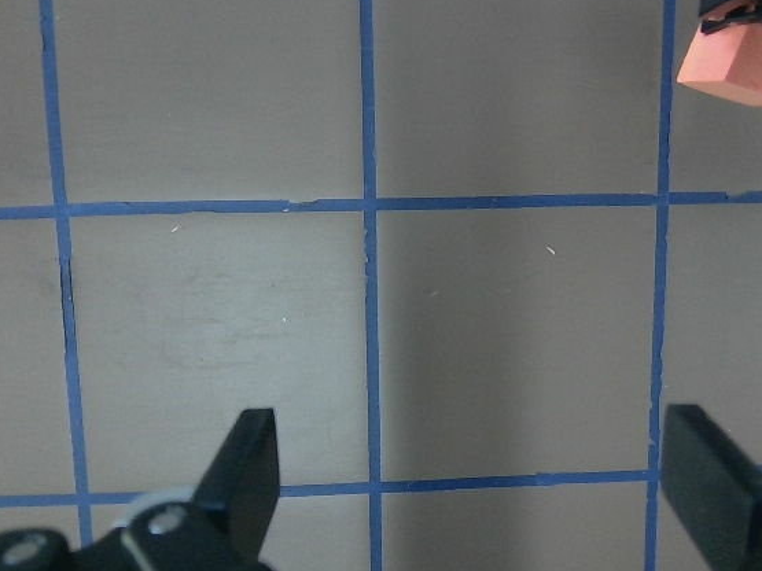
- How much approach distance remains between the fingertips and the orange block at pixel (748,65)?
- That'd be 24.9cm.
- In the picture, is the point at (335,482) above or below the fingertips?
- In the picture, the point at (335,482) is below the fingertips.
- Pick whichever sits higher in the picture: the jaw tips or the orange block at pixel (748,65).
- The orange block at pixel (748,65) is higher in the picture.
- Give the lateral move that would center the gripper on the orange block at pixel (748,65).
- Looks like 17.5cm to the right.
